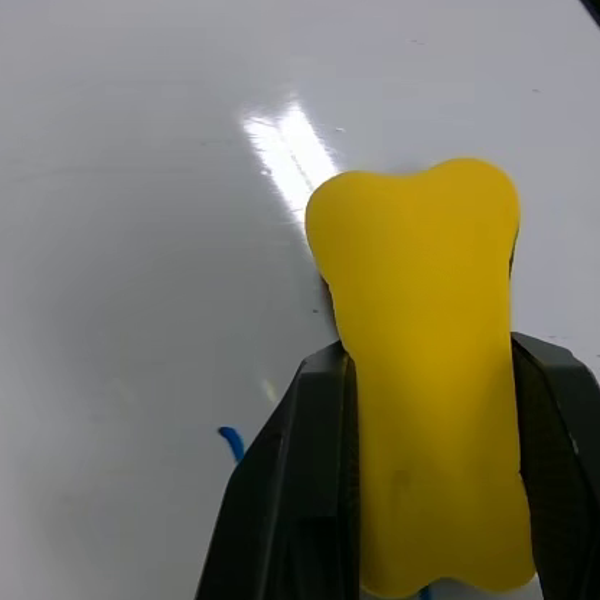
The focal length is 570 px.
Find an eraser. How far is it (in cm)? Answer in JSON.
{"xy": [426, 382], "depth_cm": 8.9}
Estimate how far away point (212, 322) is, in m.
0.118
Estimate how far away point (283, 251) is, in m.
0.122
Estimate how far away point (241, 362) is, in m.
0.117
